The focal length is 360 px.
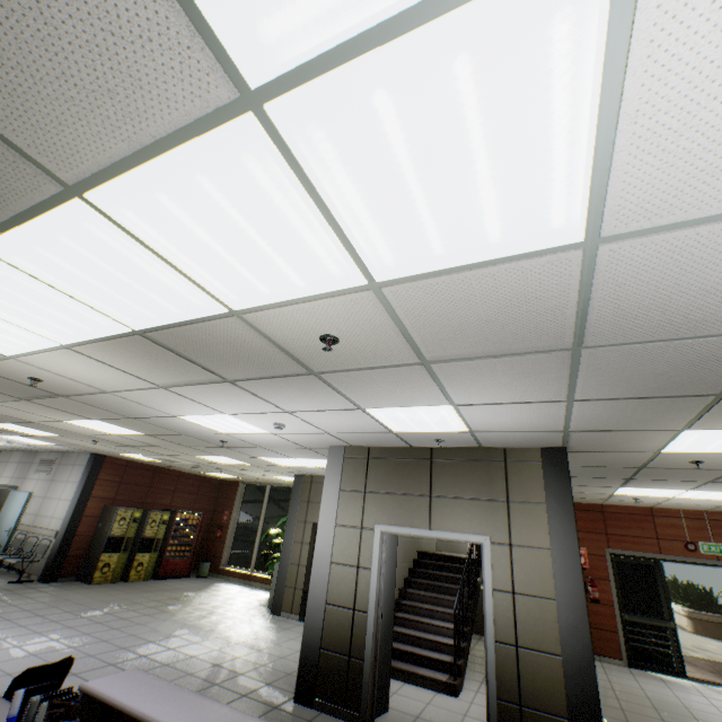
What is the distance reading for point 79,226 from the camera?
1763 millimetres

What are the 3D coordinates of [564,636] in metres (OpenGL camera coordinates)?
(2.15, -2.92, -3.82)

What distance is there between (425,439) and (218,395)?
273cm

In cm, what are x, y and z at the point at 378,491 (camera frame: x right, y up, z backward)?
(26, -193, -536)

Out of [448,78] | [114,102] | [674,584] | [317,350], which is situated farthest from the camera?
[674,584]

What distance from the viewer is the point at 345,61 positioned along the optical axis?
103 cm

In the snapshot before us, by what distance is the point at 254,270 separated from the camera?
1.93 meters

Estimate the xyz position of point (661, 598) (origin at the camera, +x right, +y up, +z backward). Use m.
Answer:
(6.79, -5.37, -8.16)

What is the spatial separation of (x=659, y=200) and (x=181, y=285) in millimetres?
2313

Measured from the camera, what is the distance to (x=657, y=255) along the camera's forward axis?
1.55m

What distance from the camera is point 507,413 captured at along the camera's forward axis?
3.61 m

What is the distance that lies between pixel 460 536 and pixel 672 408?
2.76 m

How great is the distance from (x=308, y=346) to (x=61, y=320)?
1899 mm

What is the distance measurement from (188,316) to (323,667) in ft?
16.0

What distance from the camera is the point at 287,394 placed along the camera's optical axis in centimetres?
379

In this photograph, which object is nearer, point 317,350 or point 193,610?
point 317,350

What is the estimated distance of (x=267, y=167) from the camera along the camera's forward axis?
1.36 metres

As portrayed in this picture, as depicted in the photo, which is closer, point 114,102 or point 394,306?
point 114,102

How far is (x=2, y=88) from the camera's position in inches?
47.0

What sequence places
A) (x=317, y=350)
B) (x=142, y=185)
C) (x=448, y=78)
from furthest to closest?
1. (x=317, y=350)
2. (x=142, y=185)
3. (x=448, y=78)

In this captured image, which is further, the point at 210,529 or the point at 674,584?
the point at 674,584

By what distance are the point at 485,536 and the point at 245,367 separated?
11.7 feet

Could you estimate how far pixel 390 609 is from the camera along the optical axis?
16.6ft
